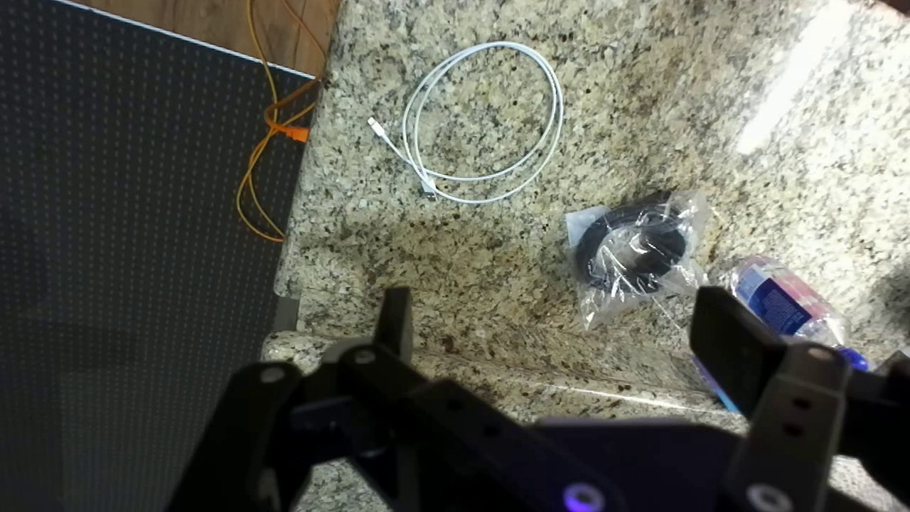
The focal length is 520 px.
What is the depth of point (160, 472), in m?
1.962
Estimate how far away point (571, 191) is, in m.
0.584
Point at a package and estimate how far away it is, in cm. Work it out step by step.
Pixel: (633, 240)
Edges: (575, 271), (697, 244)
Apparent size = √((697 − 575)² + (271 − 244)²) = 125 px
Real size ≈ 14.6 cm
Distance = focal length × real size ÷ apparent size = 520 × 14.6 ÷ 125 = 60.7 cm
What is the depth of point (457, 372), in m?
0.556
